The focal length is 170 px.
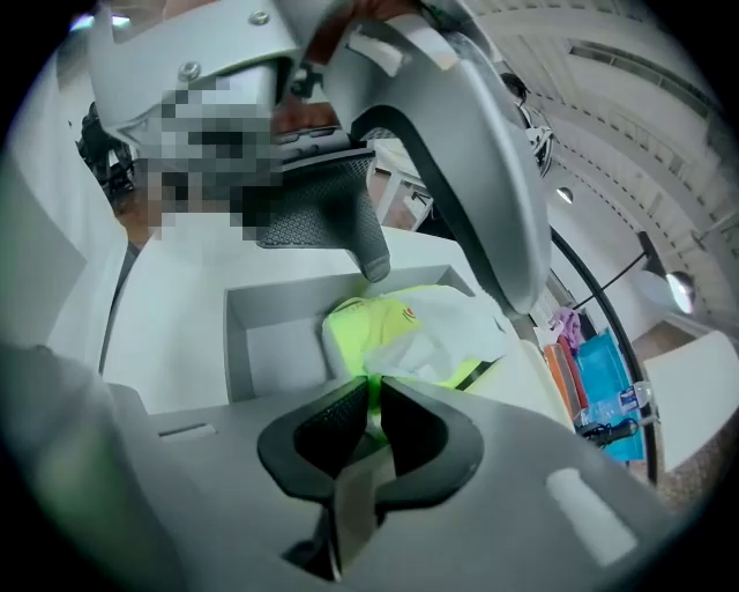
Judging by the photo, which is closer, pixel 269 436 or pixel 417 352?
pixel 269 436

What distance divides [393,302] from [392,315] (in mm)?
12

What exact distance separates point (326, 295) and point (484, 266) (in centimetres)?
13.3

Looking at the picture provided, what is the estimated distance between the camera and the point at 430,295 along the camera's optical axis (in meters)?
0.153

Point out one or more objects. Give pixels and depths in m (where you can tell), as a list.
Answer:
- loose white tissue (456, 328)
- grey container (271, 346)
- yellow-green pack (367, 326): 0.128 m

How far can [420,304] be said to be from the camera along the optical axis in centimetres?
14.2

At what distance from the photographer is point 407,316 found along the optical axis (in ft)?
0.427

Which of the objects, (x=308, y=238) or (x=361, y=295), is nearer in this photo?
(x=308, y=238)

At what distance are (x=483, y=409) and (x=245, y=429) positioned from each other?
75mm

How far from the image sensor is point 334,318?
0.133m

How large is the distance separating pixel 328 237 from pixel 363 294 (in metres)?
0.081

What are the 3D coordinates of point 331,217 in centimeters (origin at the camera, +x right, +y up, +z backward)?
(-2.7, 5.0, -11.1)

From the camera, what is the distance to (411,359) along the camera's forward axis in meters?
0.106

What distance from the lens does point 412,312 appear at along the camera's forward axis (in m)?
0.134

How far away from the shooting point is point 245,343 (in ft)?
0.441

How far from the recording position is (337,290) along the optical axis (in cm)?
16.4

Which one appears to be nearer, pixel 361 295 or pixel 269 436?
pixel 269 436

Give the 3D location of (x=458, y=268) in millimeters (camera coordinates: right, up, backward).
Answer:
(190, 52, -354)
